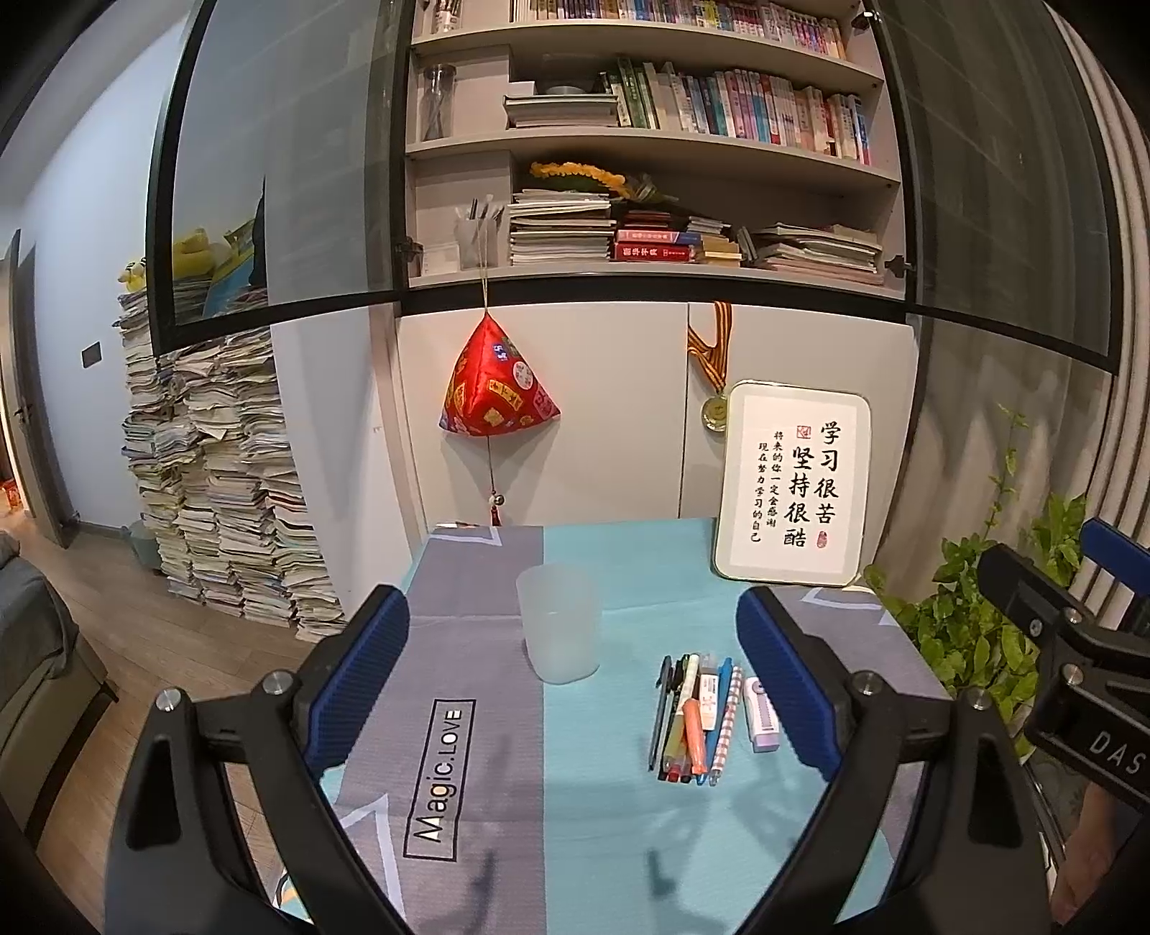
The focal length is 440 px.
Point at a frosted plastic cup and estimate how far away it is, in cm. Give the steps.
Location: (559, 623)
Edge pixels: (522, 628), (600, 617)
Span in the image = √((600 − 522)² + (628 − 617)²) = 79 px
True span ≈ 6.8 cm
Distance from the camera = focal length × true span / span in the image = 440 × 6.8 / 79 = 37.9 cm
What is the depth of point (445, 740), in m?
0.308
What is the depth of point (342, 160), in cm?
52.8
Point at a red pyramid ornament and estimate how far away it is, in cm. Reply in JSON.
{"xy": [497, 388], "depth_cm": 63.3}
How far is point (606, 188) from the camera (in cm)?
73.0
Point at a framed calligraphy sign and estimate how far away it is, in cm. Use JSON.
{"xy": [795, 481], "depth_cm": 48.6}
